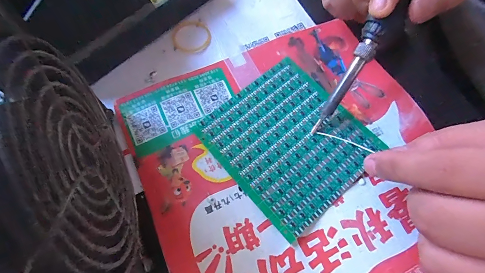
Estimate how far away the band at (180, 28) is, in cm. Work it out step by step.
Endpoints: (171, 36), (212, 36)
Real size ≈ 3.4 cm
Size in the image = 212 - 171 = 41 px
Focal length ≈ 280 px
Depth = focal length * real size / size in the image = 280 * 3.4 / 41 = 23.2 cm
